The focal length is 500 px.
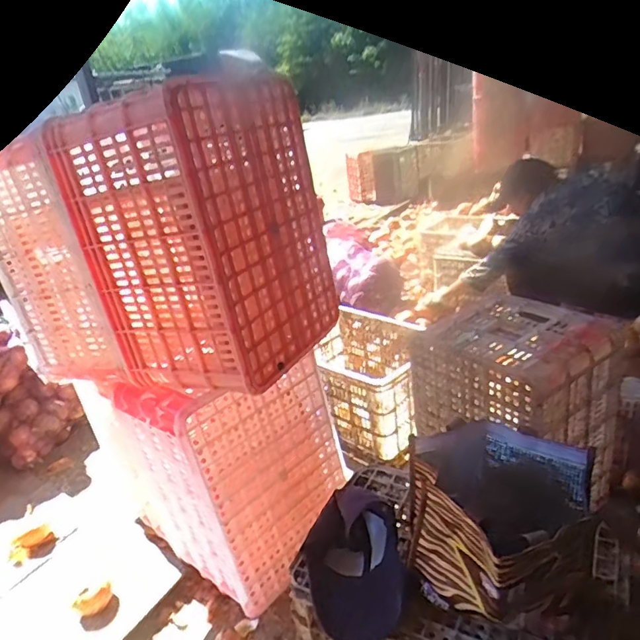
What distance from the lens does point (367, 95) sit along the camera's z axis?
3.329 feet

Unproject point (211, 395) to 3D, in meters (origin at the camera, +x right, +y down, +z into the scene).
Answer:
(-0.183, 0.127, 0.851)

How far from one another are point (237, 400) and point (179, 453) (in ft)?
0.459

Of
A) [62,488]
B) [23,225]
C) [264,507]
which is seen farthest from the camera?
[62,488]

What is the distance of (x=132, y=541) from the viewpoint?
1.236 m

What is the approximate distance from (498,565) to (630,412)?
62.9cm

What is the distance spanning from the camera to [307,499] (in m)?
1.062

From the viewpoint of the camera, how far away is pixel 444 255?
1.520 meters

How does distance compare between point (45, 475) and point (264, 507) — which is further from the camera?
point (45, 475)

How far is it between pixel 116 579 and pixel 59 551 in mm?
191

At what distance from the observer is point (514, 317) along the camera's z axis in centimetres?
94.6

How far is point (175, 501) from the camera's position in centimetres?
102.2

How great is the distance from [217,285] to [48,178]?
33.0 centimetres

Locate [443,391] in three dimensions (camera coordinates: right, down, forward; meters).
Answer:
(0.252, 0.146, 1.027)

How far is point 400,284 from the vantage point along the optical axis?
1.674m

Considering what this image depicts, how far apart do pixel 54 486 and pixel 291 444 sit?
86.0cm

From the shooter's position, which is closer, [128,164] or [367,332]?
[128,164]

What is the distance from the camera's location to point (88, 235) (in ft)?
2.600

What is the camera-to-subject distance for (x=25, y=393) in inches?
59.42

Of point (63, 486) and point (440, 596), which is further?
point (63, 486)

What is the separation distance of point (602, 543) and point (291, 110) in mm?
834

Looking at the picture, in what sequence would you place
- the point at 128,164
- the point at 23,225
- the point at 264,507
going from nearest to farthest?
the point at 128,164 → the point at 23,225 → the point at 264,507

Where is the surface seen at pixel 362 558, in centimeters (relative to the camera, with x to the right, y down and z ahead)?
(7.0, 39.2, 82.6)
